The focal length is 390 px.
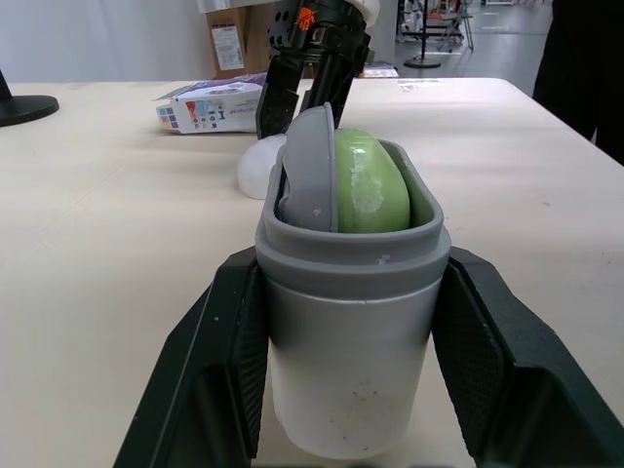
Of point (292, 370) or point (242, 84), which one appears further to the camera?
point (242, 84)

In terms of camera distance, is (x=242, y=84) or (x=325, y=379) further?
(x=242, y=84)

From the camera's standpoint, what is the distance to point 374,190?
3.16 inches

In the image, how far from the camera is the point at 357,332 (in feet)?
0.247

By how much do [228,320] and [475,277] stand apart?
48 millimetres

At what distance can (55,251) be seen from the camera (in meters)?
0.222

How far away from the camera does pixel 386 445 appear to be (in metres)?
0.095

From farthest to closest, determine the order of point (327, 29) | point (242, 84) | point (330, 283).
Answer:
point (242, 84) > point (327, 29) > point (330, 283)

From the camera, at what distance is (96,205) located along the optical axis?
0.267 meters

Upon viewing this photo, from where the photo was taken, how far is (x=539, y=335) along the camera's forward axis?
0.063 m

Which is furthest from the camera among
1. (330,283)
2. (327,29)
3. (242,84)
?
(242,84)

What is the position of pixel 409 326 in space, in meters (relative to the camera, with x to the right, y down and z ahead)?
(0.019, 0.019, 0.078)

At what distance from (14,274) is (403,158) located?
220 mm

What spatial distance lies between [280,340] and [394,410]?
0.033m

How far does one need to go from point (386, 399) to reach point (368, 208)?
0.146 feet

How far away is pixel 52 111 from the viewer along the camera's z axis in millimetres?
474

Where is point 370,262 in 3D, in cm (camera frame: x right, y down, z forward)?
(1.0, 0.5, 7.0)

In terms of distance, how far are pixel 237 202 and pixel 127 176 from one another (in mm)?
112

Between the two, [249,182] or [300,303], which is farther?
[249,182]

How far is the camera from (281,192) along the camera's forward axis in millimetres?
87

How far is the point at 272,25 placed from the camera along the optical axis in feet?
0.856

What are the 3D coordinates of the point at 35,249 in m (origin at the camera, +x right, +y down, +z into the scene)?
(-0.165, 0.009, 0.224)

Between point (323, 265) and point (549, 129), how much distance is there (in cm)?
36.9
